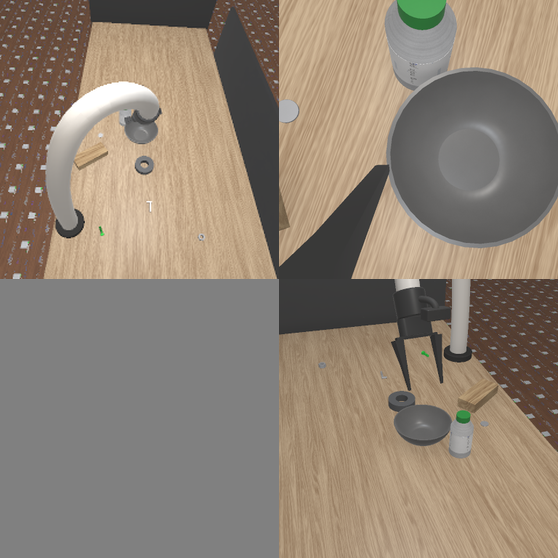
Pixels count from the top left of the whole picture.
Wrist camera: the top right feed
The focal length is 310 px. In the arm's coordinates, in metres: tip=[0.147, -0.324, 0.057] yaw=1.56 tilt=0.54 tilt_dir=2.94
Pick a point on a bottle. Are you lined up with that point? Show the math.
Bottle: pixel (419, 39)
Where the gripper would land: (449, 178)
Error right in the picture ≈ -0.026 m
Error up in the picture ≈ 0.087 m
Picture right, in the arm's axes = (cos(yaw), sin(yaw)) = (cos(1.56), sin(1.56)) = (0.011, 1.000)
Picture up, in the arm's axes = (-sin(yaw), cos(yaw)) = (-1.000, 0.011)
Move = error right · picture right + error up · picture up = -0.026 · (0.011, 1.000) + 0.087 · (-1.000, 0.011) = (-0.087, -0.025) m
Target = tip + move = (0.147, -0.324) + (-0.087, -0.025) = (0.060, -0.349) m
Length of the move = √((-0.087)² + (-0.025)²) = 0.091 m
Lined up (within 0.02 m)? 0.091 ≥ 0.02, so no
